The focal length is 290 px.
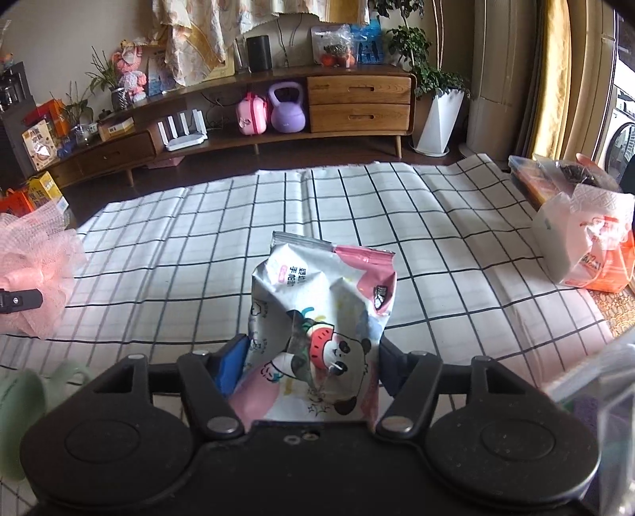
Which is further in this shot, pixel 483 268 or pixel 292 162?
pixel 292 162

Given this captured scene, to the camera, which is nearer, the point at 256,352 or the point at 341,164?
the point at 256,352

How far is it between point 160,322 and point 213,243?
0.108 meters

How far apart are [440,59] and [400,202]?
4.654ft

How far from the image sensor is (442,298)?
0.237 m

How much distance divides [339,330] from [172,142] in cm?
170.7

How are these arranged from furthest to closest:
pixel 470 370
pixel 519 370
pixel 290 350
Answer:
pixel 519 370 → pixel 290 350 → pixel 470 370

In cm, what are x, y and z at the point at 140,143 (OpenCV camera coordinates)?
(-94.2, -69.3, 132.3)

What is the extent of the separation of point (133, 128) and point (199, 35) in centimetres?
63.8

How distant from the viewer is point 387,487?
4.0 cm

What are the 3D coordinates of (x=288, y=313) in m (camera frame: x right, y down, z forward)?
(-0.010, 0.019, 0.127)

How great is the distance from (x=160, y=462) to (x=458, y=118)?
1.890 m

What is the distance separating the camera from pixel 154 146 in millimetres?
1357

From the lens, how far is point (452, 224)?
1.001ft

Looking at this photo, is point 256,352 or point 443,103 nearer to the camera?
point 256,352

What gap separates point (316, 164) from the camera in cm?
143.7

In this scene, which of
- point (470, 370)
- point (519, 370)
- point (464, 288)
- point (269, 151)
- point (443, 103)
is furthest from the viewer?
point (269, 151)

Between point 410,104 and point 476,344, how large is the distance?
55.62 inches

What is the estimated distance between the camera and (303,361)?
0.383 feet

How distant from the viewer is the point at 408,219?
31.2cm

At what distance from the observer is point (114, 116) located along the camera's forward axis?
1.220 metres

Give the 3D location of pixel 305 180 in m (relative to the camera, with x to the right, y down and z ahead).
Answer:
(-0.008, -0.122, 0.390)

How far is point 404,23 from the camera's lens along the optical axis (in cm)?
107.0
